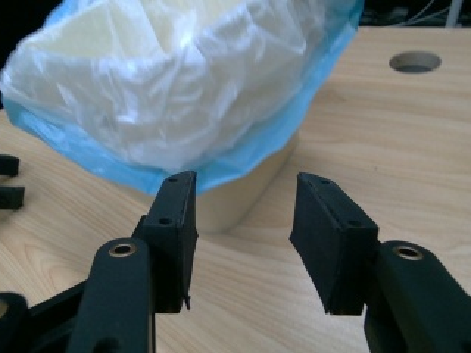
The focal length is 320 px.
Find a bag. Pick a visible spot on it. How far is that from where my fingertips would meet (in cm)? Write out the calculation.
Where the fingertips would meet: pixel (244, 194), depth ≈ 11.2 cm
Bag: pixel (161, 87), depth ≈ 14.3 cm
Ahead = object depth − fingertip depth = 14.3 − 11.2 = 3.1 cm
Right of the fingertips ≈ -3.5 cm
Down from the fingertips ≈ -4.6 cm
Total distance = √(ahead² + right² + down²) = √(3.1² + (-3.5)² + (-4.6)²) = 6.6 cm
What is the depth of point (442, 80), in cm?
31.6
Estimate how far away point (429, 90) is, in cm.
31.0
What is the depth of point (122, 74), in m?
0.148
